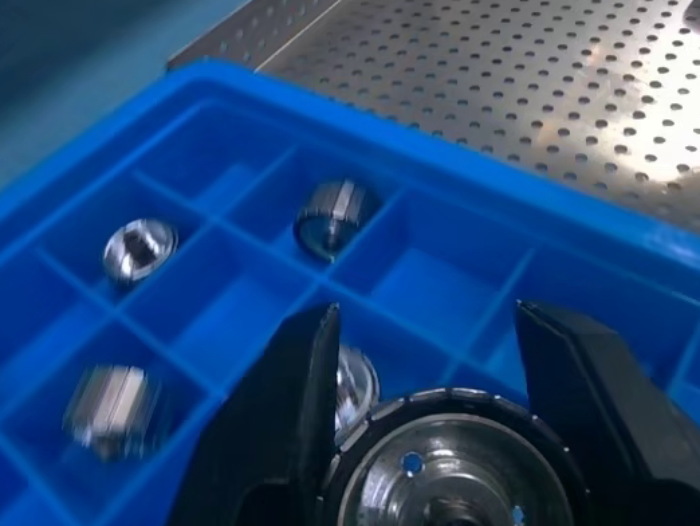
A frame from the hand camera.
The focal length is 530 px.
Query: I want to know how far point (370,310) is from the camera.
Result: 175 millimetres
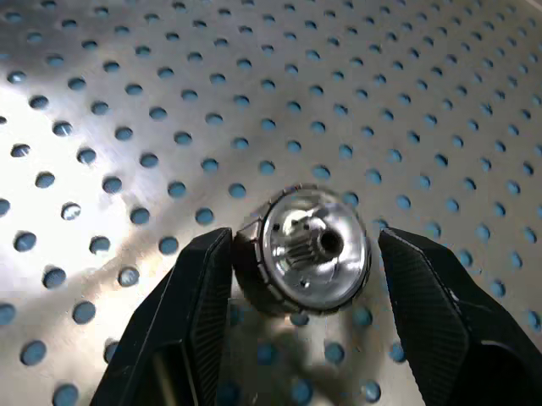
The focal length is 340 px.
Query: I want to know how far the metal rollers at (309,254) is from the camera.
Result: 89 millimetres
